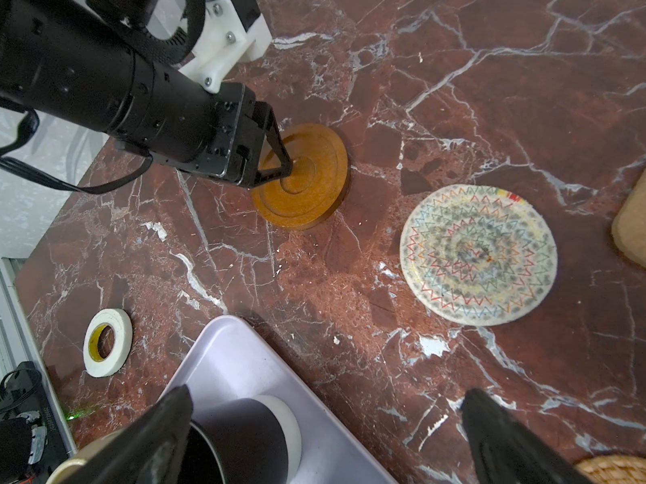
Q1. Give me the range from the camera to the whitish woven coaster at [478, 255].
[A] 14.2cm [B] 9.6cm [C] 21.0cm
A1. C

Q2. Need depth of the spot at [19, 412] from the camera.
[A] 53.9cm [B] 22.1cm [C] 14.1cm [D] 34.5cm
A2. D

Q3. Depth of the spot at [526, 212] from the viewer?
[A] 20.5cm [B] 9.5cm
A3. A

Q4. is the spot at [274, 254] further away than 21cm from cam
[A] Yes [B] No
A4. A

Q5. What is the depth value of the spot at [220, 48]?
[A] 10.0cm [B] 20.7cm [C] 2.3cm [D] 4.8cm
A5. B

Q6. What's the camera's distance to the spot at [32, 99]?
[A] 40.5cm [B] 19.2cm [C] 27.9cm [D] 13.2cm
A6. D

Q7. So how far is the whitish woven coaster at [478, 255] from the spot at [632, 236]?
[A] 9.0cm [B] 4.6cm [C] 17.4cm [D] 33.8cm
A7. A

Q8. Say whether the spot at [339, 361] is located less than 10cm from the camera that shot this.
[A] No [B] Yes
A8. A

